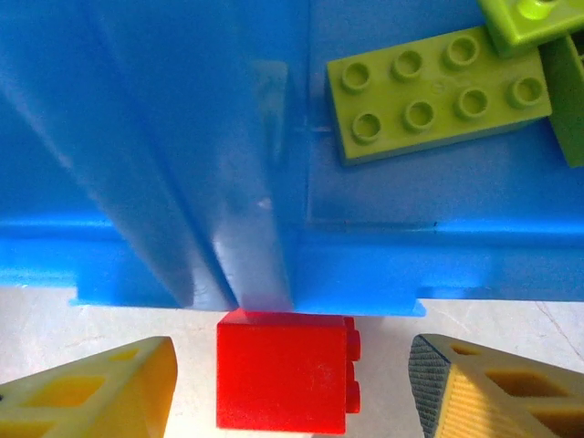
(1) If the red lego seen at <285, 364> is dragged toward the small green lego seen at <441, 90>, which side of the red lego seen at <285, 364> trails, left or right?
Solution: left
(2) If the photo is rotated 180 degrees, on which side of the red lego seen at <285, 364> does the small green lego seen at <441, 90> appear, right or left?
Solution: left
